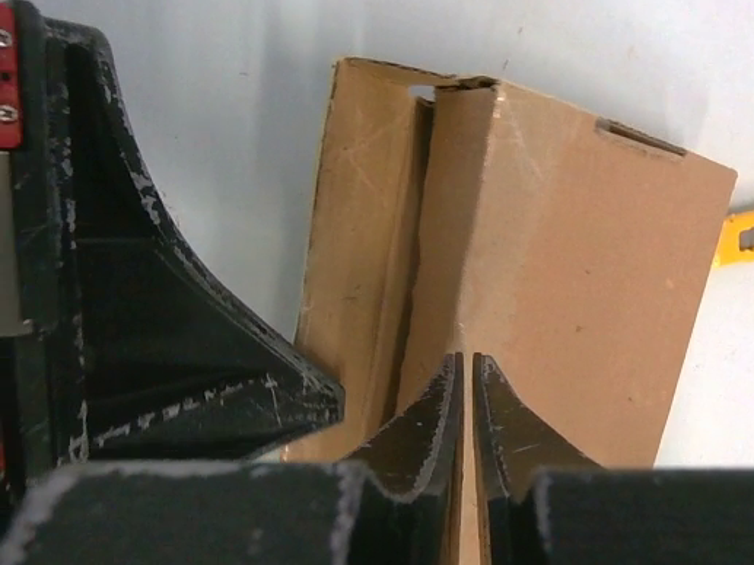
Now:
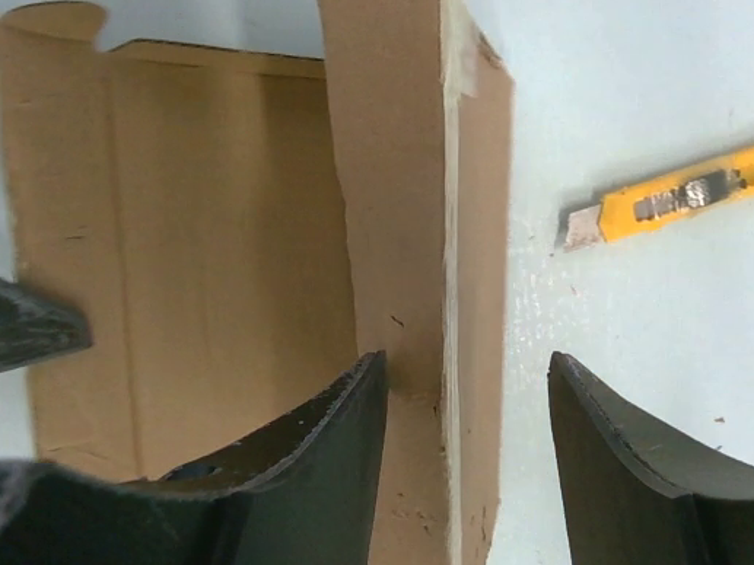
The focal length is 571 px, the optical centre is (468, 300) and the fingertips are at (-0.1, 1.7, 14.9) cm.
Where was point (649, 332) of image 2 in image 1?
[730, 363]
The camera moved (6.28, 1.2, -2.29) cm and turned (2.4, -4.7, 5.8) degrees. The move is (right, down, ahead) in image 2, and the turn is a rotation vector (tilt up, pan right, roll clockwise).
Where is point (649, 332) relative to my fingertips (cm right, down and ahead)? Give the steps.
In image 1: (730, 363)
Lens distortion: small
With the camera's turn undone = (730, 363) rotated by (-2.4, 4.7, -5.8) degrees = (797, 360)
Shift in x = 797 − 649 = 148 px
Pixels from centre = 797 − 468 = 329 px
Depth = (focal length × move right − pixels from centre × move ahead) / shift = (571 × 6.28 − 329 × (-2.29)) / 148 = (3585.88 − (-753.41)) / 148 = 4339.29 / 148 = 29.3 cm
Right of the camera = (x − centre x) × depth / focal length = (649 − 468) × 29.3 / 571 = 9.3 cm
Down from the camera = (y − centre y) × depth / focal length = (332 − 300) × 29.3 / 571 = 1.6 cm
From the fingertips = (right, down, depth) − fingertips = (9.3, 1.6, 29.3) − (-0.1, 1.7, 14.9) = (9.4, -0.1, 14.4) cm
Between the fingers? no
